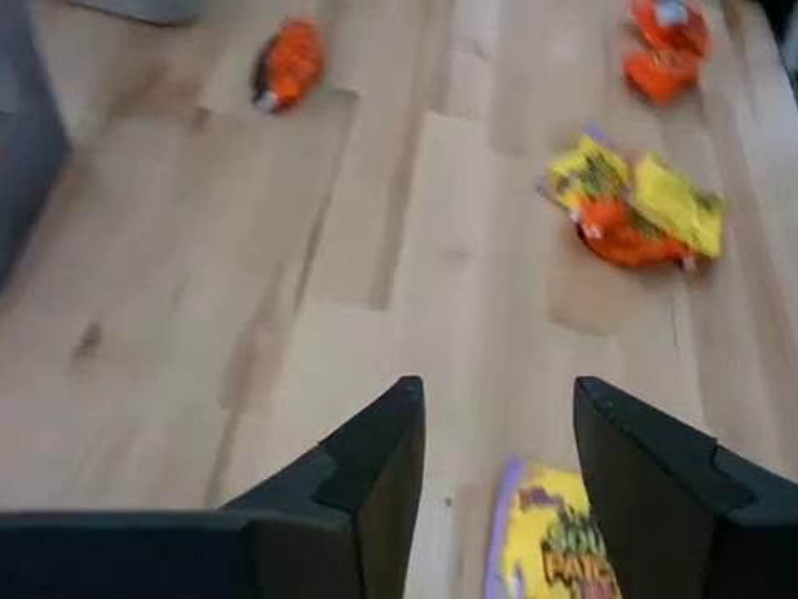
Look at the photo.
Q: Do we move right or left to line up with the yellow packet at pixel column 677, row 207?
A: Right.
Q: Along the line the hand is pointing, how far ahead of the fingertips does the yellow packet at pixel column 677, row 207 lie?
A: 25.5 cm.
